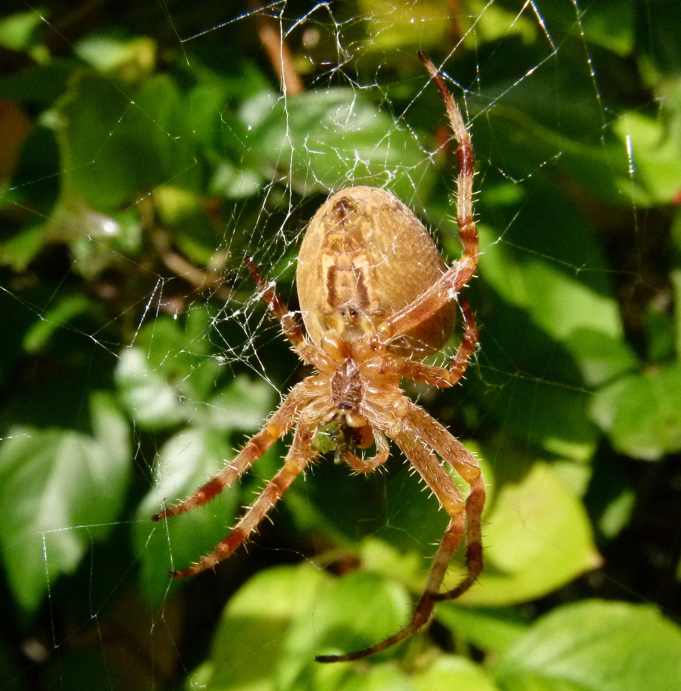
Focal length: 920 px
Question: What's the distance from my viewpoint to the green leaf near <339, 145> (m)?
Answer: 0.07 m.

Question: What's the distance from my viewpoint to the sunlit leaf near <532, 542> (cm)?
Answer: 7 cm.

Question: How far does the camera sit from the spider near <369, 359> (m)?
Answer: 0.07 m.

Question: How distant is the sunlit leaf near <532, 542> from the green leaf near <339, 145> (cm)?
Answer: 4 cm.

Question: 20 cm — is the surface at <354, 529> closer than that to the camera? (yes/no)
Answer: Yes.

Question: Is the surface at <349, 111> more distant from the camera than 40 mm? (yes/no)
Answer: Yes.

